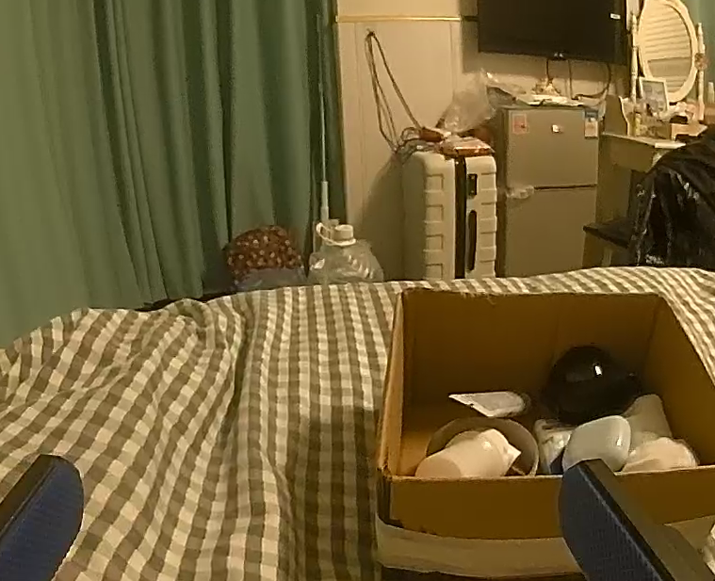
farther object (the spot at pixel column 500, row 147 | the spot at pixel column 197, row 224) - The spot at pixel column 197, row 224.
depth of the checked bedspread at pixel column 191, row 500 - 0.34 m.
